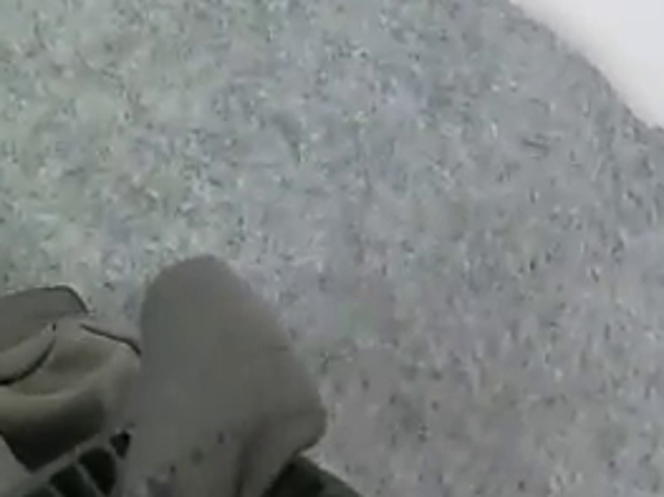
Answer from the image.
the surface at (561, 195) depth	39.6 cm
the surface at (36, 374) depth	26.4 cm
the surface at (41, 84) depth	32.0 cm
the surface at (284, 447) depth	12.2 cm
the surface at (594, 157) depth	40.5 cm
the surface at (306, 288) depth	34.6 cm
